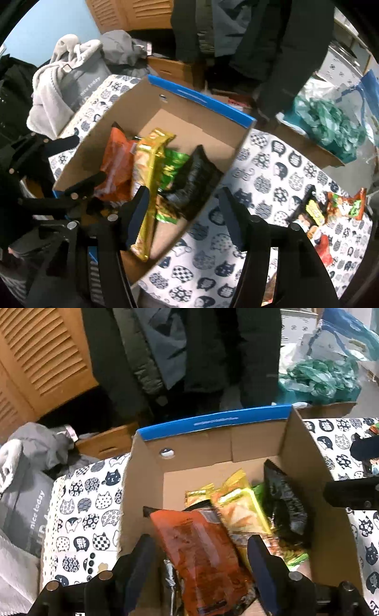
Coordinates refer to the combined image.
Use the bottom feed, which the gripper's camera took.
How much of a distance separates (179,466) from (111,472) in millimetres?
152

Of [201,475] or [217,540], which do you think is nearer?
[217,540]

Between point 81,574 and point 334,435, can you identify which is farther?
point 334,435

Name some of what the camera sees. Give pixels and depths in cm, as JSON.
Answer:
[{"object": "orange snack bag", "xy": [201, 543], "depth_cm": 16.8}, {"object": "black bag", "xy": [285, 505], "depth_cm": 20.0}, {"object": "yellow bag", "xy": [241, 508], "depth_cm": 17.7}, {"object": "open cardboard box", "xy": [216, 421], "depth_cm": 25.8}]

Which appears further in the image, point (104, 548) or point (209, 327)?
point (209, 327)

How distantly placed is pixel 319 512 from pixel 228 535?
120 mm

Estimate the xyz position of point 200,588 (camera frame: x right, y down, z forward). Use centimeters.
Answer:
(0.9, 11.1, 14.3)

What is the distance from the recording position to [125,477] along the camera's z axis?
0.714 feet

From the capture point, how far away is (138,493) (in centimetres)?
23.6

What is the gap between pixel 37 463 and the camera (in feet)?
1.73

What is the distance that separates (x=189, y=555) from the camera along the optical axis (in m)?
0.16

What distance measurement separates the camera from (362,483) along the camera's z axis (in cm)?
7.6

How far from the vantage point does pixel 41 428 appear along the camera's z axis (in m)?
0.56

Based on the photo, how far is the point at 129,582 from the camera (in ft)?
0.23

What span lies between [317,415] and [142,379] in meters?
0.53

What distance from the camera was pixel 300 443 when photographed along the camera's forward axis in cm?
23.0

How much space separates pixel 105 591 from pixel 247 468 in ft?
0.97

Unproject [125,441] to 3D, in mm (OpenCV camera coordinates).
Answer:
(-271, -90, 782)
